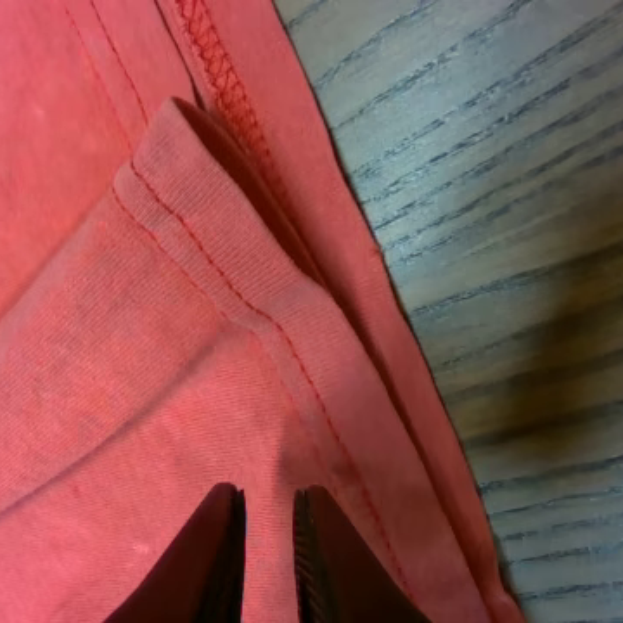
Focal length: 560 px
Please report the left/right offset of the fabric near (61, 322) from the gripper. 4.4 centimetres left
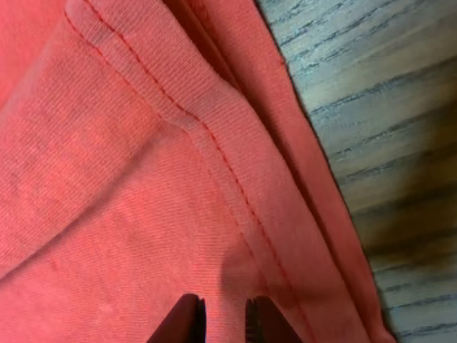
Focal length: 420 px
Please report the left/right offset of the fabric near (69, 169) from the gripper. 4.1 centimetres left
